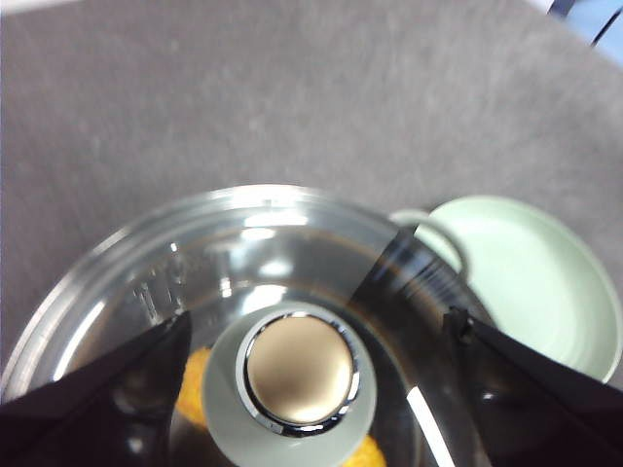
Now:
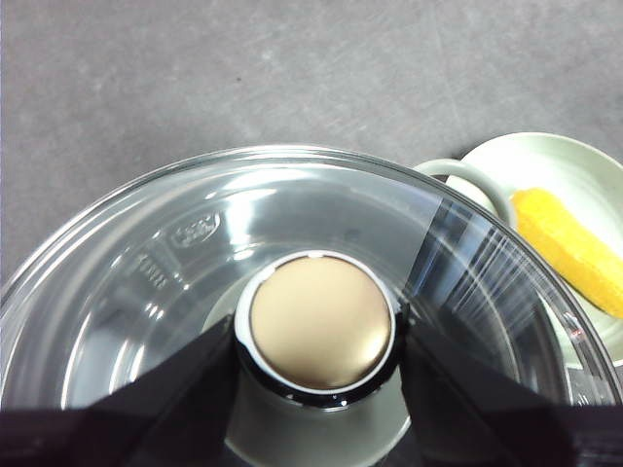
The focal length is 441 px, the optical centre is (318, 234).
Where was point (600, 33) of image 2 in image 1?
[539, 120]
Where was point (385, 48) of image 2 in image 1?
[358, 123]
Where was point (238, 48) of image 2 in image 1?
[227, 116]
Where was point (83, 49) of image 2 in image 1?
[84, 109]
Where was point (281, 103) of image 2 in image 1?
[265, 165]
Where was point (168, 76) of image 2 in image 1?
[163, 137]
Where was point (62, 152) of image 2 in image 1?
[58, 199]
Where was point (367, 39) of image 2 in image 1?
[342, 115]
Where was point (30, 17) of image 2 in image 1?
[36, 79]
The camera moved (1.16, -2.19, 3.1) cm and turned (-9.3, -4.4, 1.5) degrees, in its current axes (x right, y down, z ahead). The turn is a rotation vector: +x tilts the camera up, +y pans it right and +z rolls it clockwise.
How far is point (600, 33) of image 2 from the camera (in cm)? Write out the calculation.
Same point in image 1: (539, 120)
Lens distortion: small
Corrected for the turn = (539, 120) rotated by (9.3, 4.4, -1.5) degrees = (594, 25)
Parallax in y = 25 − 33 = -8 px, too small to triangulate
Depth ≈ 49.3 cm
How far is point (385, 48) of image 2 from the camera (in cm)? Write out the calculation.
Same point in image 1: (358, 123)
Lens distortion: small
Corrected for the turn = (358, 123) rotated by (9.3, 4.4, -1.5) degrees = (392, 40)
Parallax in y = 40 − 48 = -8 px, too small to triangulate
Depth ≈ 45.5 cm
